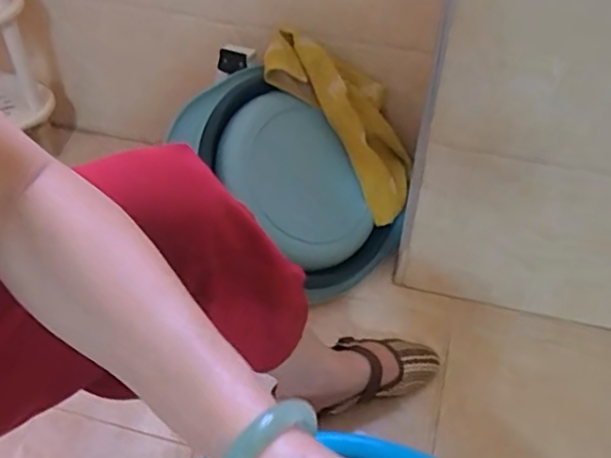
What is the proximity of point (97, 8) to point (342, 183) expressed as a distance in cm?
55.6

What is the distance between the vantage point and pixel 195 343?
0.30 metres

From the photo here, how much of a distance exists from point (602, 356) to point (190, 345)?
31.20 inches

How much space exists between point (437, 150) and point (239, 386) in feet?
1.98

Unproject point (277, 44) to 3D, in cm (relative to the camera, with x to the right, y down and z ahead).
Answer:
(-4.2, -28.0, 92.3)

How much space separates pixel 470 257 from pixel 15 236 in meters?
0.72

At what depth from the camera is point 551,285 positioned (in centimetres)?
91.4

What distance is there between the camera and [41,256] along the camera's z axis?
1.081ft

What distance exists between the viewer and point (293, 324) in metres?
0.59

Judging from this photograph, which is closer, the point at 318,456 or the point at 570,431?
the point at 318,456

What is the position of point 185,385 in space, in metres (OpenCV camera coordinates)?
(-0.057, 0.074, 0.288)

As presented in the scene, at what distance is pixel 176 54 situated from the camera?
3.528ft

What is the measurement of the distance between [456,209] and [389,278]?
18.4 centimetres

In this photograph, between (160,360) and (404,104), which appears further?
(404,104)

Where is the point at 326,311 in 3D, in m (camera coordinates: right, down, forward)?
(0.033, 0.130, 0.952)

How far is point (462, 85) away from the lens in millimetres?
737

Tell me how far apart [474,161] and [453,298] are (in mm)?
266

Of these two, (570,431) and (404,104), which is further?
(404,104)

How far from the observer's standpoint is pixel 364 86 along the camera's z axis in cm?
98.7

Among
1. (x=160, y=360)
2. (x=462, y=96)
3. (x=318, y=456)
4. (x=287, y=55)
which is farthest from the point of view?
(x=287, y=55)

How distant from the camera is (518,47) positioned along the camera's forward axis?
0.66 meters

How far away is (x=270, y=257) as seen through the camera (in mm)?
539

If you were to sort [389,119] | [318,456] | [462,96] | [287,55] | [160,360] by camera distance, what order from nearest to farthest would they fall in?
[318,456] < [160,360] < [462,96] < [287,55] < [389,119]
